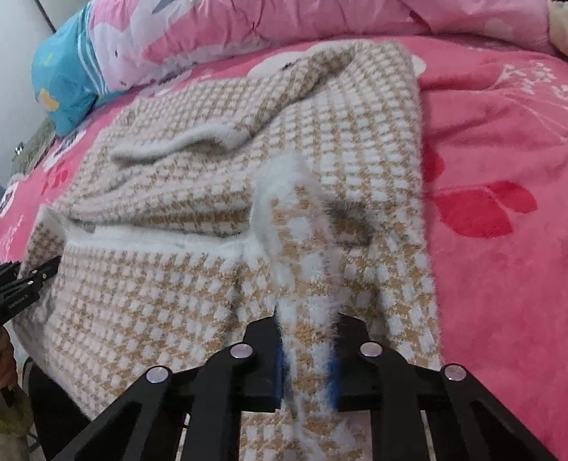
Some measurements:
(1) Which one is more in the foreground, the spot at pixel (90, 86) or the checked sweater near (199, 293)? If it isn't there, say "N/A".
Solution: checked sweater near (199, 293)
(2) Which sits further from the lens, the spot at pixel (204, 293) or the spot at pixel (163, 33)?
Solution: spot at pixel (163, 33)
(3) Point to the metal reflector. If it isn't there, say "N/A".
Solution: N/A
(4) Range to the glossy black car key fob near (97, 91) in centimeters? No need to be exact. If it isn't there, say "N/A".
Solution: N/A
